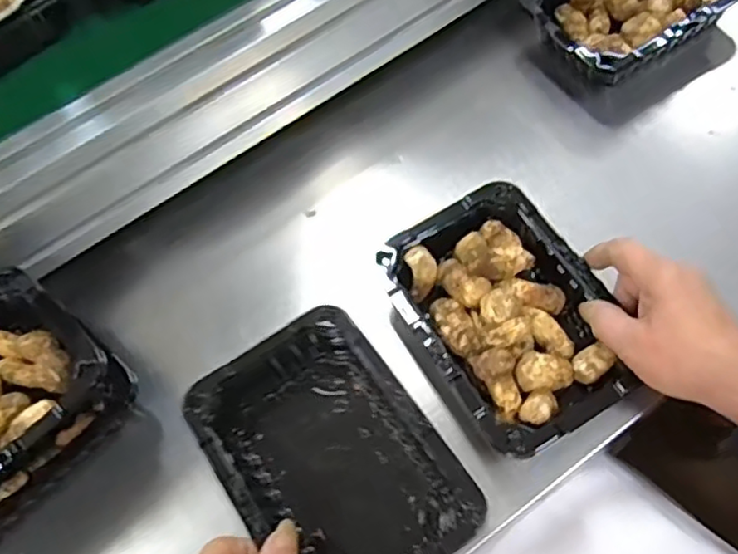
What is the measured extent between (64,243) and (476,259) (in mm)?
301

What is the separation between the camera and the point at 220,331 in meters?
0.526

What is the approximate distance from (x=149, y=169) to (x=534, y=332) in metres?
0.310

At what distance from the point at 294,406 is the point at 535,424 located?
0.171 m

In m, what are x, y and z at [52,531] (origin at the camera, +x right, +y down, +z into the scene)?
(-0.213, 0.176, 0.467)

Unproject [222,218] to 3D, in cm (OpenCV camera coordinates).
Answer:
(-11.6, -4.4, 56.8)

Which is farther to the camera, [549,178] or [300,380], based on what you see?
[549,178]

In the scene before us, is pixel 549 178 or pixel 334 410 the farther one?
pixel 549 178

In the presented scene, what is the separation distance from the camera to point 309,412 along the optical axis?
1.527 feet

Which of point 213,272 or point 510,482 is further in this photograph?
point 213,272

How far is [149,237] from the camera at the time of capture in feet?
1.851

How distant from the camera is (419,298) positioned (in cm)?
48.6

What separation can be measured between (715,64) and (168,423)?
1.766 feet

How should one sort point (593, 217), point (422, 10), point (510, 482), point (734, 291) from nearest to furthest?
point (510, 482), point (734, 291), point (593, 217), point (422, 10)

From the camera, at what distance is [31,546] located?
18.22 inches

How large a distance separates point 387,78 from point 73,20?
238 millimetres

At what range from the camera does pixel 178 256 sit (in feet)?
1.819

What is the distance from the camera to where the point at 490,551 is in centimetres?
43.8

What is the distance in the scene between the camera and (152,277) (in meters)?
0.545

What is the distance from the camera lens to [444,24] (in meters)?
0.591

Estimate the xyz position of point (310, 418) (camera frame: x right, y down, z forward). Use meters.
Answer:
(-0.039, 0.101, 0.463)

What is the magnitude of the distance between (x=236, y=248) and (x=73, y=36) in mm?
187

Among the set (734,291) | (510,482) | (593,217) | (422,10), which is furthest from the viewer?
(422,10)
